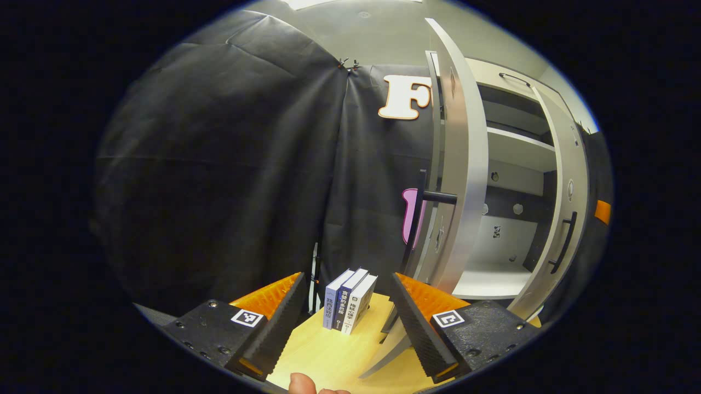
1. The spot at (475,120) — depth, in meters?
Around 0.089 meters.
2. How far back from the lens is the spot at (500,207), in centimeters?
The camera is 45.8 centimeters from the spot at (500,207).
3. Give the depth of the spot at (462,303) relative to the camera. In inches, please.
The camera is 2.9 inches from the spot at (462,303).
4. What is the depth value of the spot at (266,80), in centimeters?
Roughly 35.8 centimeters from the viewpoint.
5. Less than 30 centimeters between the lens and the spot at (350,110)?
No
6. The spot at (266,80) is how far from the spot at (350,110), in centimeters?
46.3 centimeters or so.
